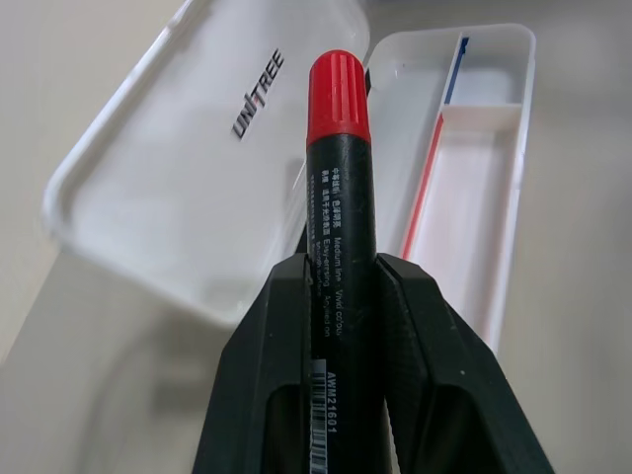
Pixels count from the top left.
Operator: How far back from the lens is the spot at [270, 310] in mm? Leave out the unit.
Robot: 70
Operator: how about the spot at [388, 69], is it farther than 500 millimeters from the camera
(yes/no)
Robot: no
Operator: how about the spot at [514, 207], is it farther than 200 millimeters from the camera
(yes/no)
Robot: no
